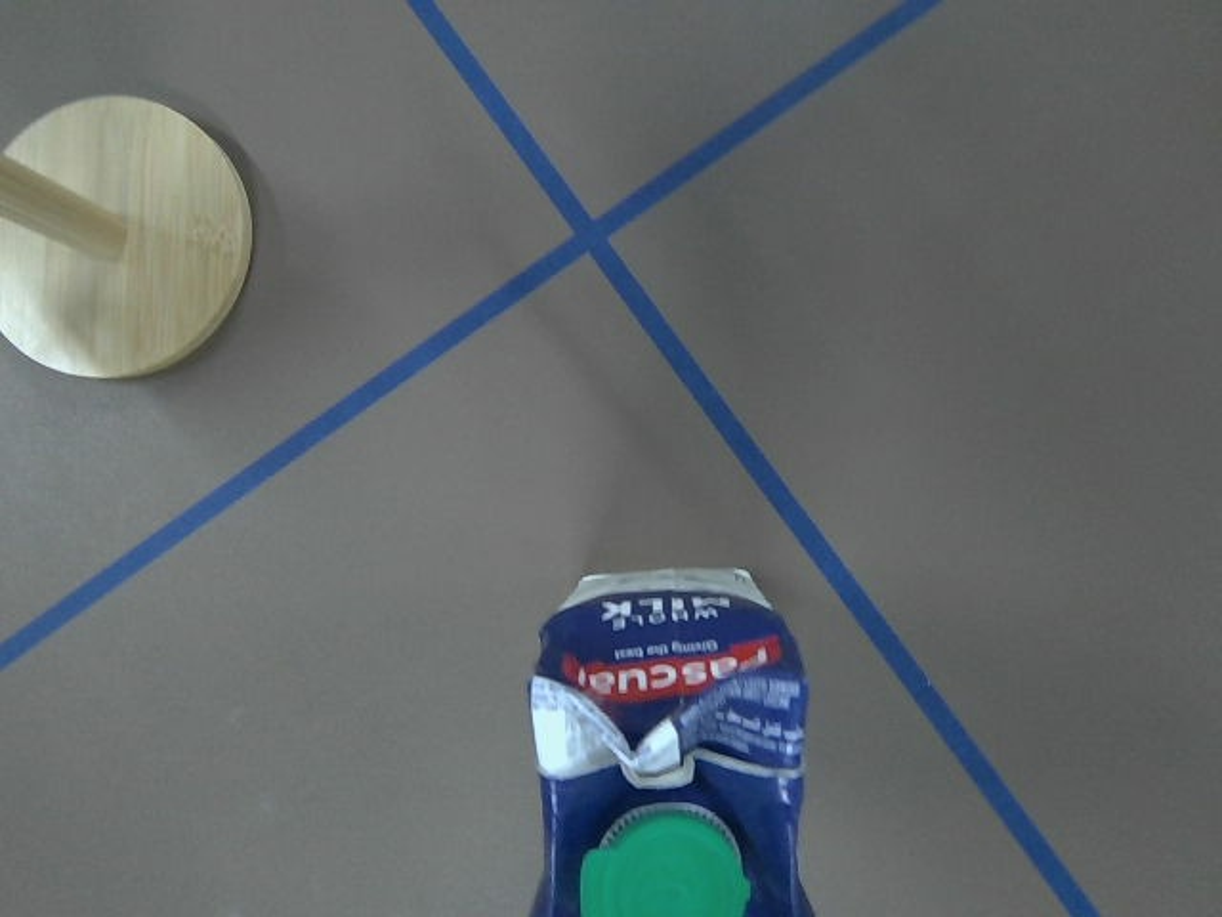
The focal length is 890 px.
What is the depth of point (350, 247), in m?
0.40
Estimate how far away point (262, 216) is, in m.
0.40
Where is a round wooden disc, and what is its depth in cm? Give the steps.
Location: (86, 316)
Edge pixels: (126, 98), (126, 375)
Size in pixels = 375 - 98 = 277 px
True size ≈ 12.4 cm
Distance from the camera = focal length × true size / size in pixels = 890 × 12.4 / 277 = 39.8 cm
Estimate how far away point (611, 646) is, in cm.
23.7
